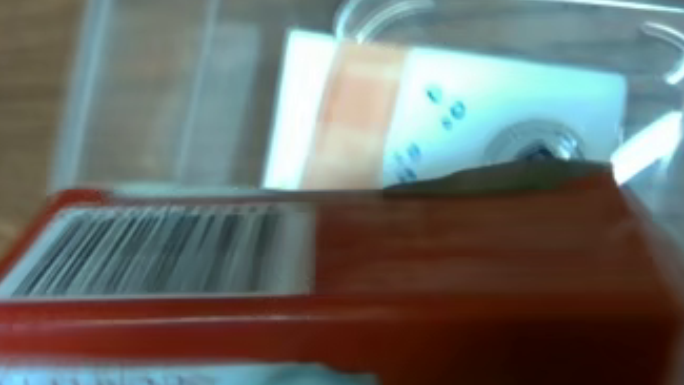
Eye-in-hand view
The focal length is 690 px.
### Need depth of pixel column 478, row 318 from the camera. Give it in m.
0.057

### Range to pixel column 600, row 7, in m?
0.187

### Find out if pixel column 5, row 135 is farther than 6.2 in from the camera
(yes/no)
Yes.

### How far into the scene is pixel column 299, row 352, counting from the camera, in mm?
58

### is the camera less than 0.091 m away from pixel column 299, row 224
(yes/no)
Yes.

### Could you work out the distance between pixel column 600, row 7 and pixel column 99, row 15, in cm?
16.3

